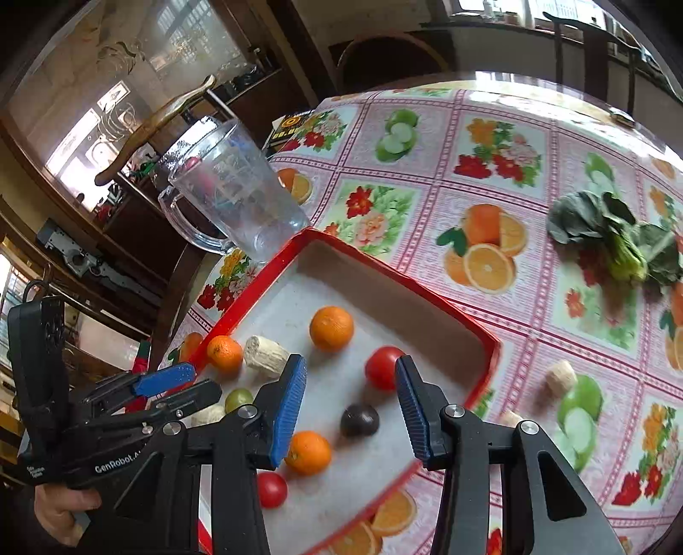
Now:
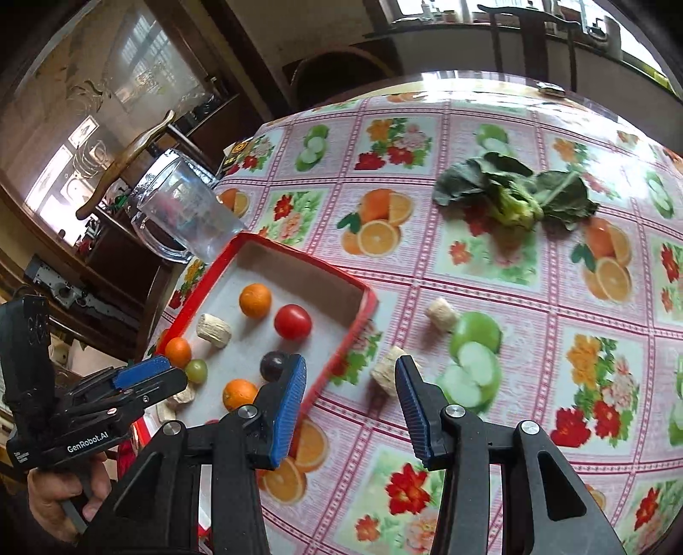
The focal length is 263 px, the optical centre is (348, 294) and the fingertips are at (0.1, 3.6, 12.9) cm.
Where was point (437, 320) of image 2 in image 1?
[560, 387]
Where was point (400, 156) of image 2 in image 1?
[508, 169]
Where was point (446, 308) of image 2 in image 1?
[571, 376]
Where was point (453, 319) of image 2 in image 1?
[572, 386]
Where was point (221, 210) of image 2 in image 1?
[279, 191]
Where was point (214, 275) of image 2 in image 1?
[266, 279]
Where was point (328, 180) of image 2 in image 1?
[420, 179]
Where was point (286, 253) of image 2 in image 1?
[373, 268]
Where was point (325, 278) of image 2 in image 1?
[431, 313]
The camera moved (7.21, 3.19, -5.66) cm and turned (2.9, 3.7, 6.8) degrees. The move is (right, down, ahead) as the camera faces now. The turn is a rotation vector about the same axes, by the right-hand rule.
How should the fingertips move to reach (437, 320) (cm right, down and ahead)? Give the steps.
Match in image 1: (560, 387)
Lens distortion: too large to triangulate
Estimated depth ≈ 18.4 cm
Right of the camera ≈ 6.6 cm
Down from the camera ≈ 1.9 cm
Offset = (right, down, depth) - fingertips = (6.6, 1.9, 18.4) - (0.1, 3.6, 12.9) = (6.5, -1.7, 5.5) cm
Would closing now pinch that exact spot? no
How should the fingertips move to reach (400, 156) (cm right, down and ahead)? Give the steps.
Match in image 1: (508, 169)
Lens distortion: too large to triangulate
Estimated depth ≈ 28.4 cm
Right of the camera ≈ 6.4 cm
Down from the camera ≈ -16.8 cm
Offset = (right, down, depth) - fingertips = (6.4, -16.8, 28.4) - (0.1, 3.6, 12.9) = (6.3, -20.4, 15.5) cm
Would closing now pinch that exact spot? no
